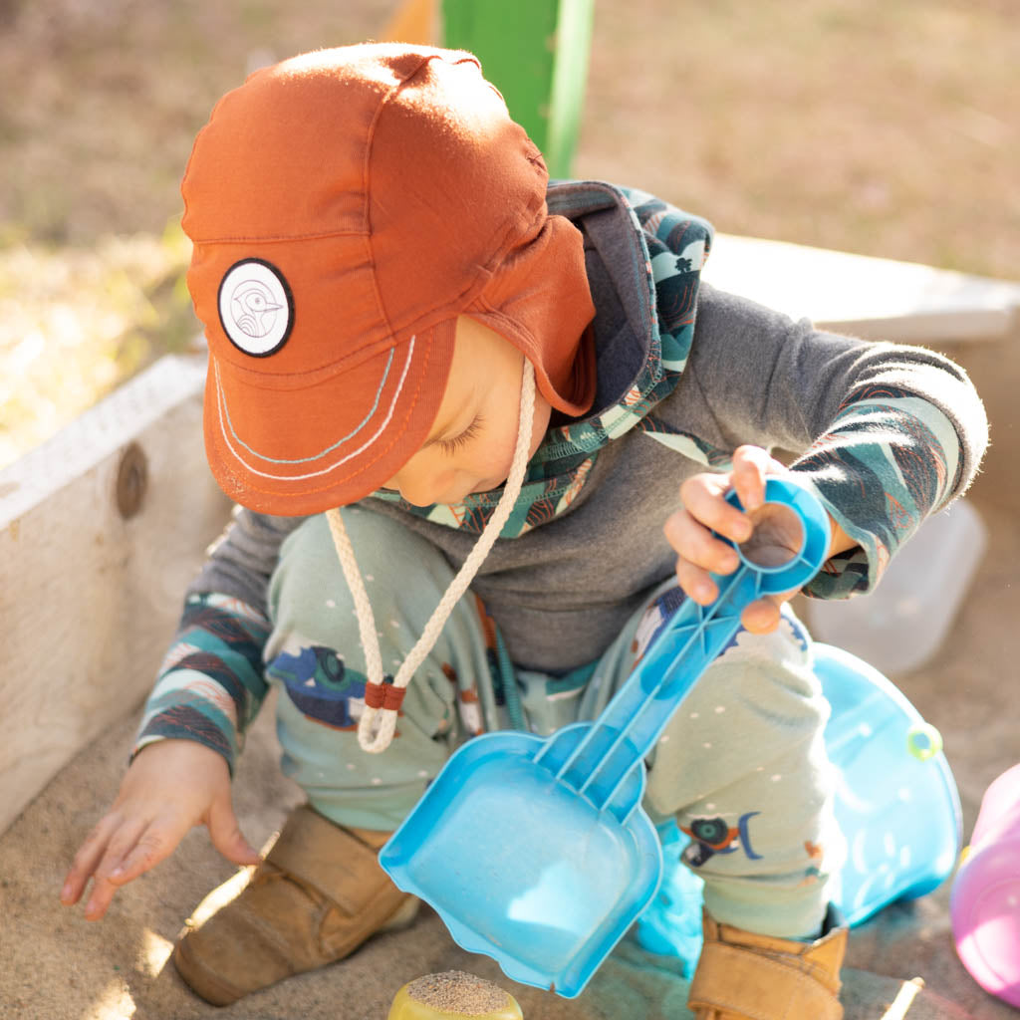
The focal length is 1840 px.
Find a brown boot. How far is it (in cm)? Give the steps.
Pixel: (290, 910)
Edge pixels: (181, 976), (387, 838)
Size in pixels = sqrt((387 - 181)^2 + (976 - 838)^2) = 248 px
Real size: about 11.0 cm
Distance from the camera = focal length * real size / size in pixels = 1840 * 11.0 / 248 = 81.6 cm
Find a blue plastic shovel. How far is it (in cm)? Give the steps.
Pixel: (576, 801)
Edge pixels: (461, 943), (812, 499)
Size in pixels = sqrt((812 - 461)^2 + (943 - 499)^2) = 566 px
Real size: about 22.1 cm
Distance from the camera = focal length * real size / size in pixels = 1840 * 22.1 / 566 = 71.8 cm
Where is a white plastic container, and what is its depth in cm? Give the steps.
Pixel: (907, 597)
Edge pixels: (851, 651), (983, 523)
Size in pixels = sqrt((983 - 851)^2 + (651 - 523)^2) = 184 px
Real size: about 11.5 cm
Distance from the camera = focal length * real size / size in pixels = 1840 * 11.5 / 184 = 115.0 cm
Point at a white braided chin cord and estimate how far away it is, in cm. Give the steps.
Pixel: (451, 594)
Edge pixels: (359, 744), (534, 371)
Size in pixels = sqrt((534 - 359)^2 + (744 - 371)^2) = 412 px
Real size: about 17.4 cm
Distance from the camera = focal length * real size / size in pixels = 1840 * 17.4 / 412 = 77.7 cm
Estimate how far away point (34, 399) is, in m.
1.214
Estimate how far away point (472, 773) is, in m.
0.738
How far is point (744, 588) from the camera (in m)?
0.661
